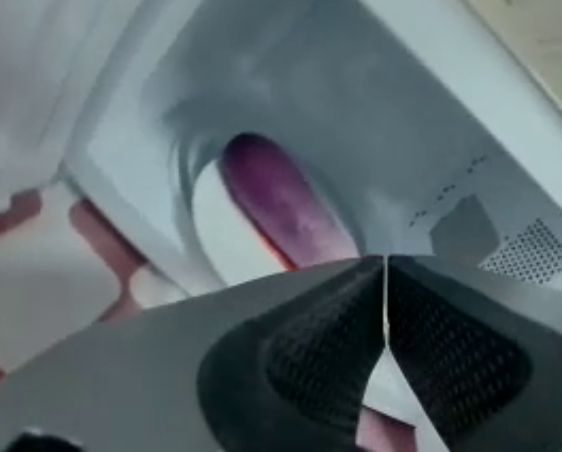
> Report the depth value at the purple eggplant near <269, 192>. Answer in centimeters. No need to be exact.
approximately 22 cm
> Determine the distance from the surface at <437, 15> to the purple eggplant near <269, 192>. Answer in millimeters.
approximately 153 mm
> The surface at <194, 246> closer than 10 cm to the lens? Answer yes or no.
no
